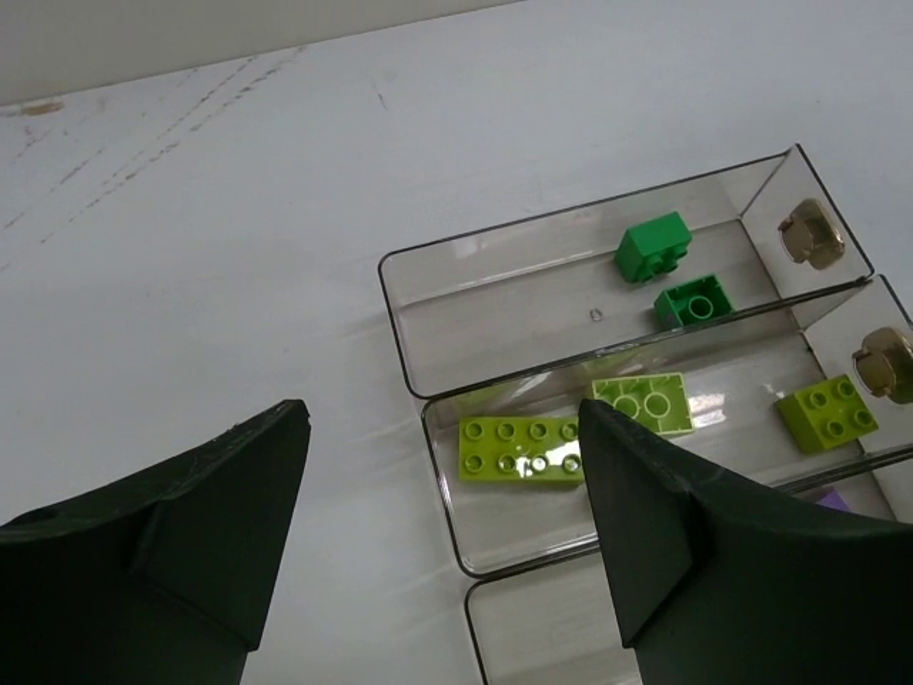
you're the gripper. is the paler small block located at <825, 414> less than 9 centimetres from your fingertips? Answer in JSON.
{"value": false}
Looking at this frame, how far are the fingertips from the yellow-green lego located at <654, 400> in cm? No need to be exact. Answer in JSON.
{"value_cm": 17}
